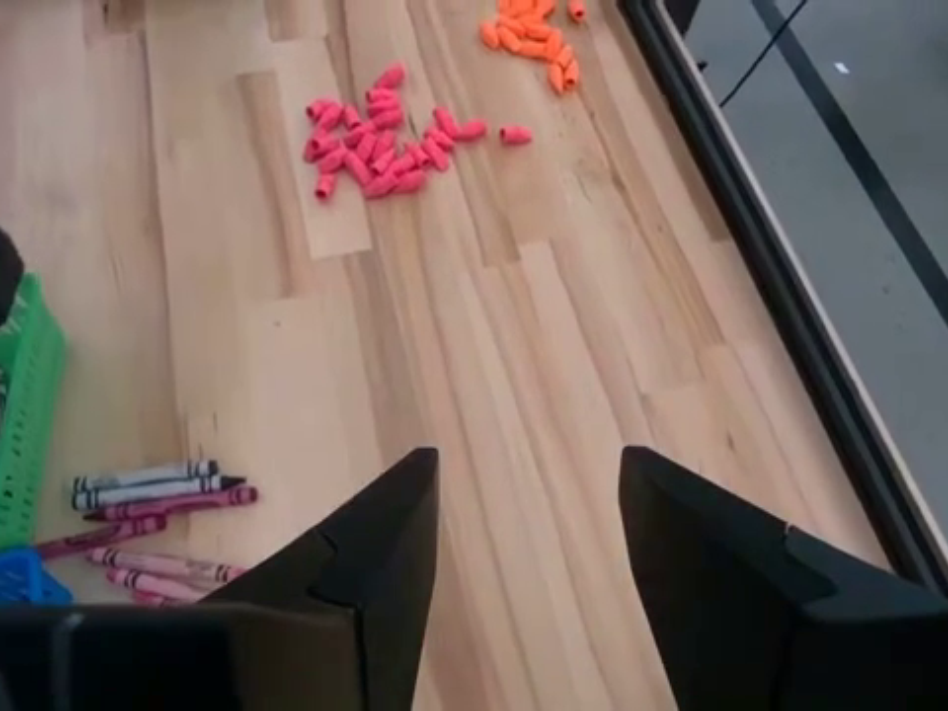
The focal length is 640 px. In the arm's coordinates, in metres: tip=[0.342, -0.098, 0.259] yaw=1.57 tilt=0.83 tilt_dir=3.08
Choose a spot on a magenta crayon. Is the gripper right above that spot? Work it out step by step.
Magenta crayon: pixel (131, 530)
Going straight down, the gripper lands at: (462, 613)
Offset right in the image ≈ -0.179 m
Offset up in the image ≈ 0.039 m
Image right, in the arm's axes = (cos(yaw), sin(yaw)) = (cos(1.57), sin(1.57)) = (0.001, 1.000)
Image up, in the arm's axes = (-sin(yaw), cos(yaw)) = (-1.000, 0.001)
Move = offset right × image right + offset up × image up = -0.179 × (0.001, 1.000) + 0.039 × (-1.000, 0.001) = (-0.039, -0.179) m
Target = tip + move = (0.342, -0.098) + (-0.039, -0.179) = (0.303, -0.277) m
Distance to move = √((-0.039)² + (-0.179)²) = 0.183 m
Lined up (within 0.02 m)? 0.183 ≥ 0.02, so no
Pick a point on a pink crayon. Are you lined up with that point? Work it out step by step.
Pink crayon: pixel (127, 579)
Going straight down, the gripper lands at: (462, 613)
Offset right in the image ≈ -0.176 m
Offset up in the image ≈ 0.014 m
Image right, in the arm's axes = (cos(yaw), sin(yaw)) = (cos(1.57), sin(1.57)) = (0.001, 1.000)
Image up, in the arm's axes = (-sin(yaw), cos(yaw)) = (-1.000, 0.001)
Move = offset right × image right + offset up × image up = -0.176 × (0.001, 1.000) + 0.014 × (-1.000, 0.001) = (-0.014, -0.176) m
Target = tip + move = (0.342, -0.098) + (-0.014, -0.176) = (0.328, -0.274) m
Distance to move = √((-0.014)² + (-0.176)²) = 0.177 m
Lined up (within 0.02 m)? 0.177 ≥ 0.02, so no
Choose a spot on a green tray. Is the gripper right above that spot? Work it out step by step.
Green tray: pixel (20, 346)
Going straight down, the gripper lands at: (462, 613)
Offset right in the image ≈ -0.232 m
Offset up in the image ≈ 0.121 m
Image right, in the arm's axes = (cos(yaw), sin(yaw)) = (cos(1.57), sin(1.57)) = (0.001, 1.000)
Image up, in the arm's axes = (-sin(yaw), cos(yaw)) = (-1.000, 0.001)
Move = offset right × image right + offset up × image up = -0.232 × (0.001, 1.000) + 0.121 × (-1.000, 0.001) = (-0.121, -0.232) m
Target = tip + move = (0.342, -0.098) + (-0.121, -0.232) = (0.221, -0.330) m
Distance to move = √((-0.121)² + (-0.232)²) = 0.262 m
Lined up (within 0.02 m)? 0.262 ≥ 0.02, so no
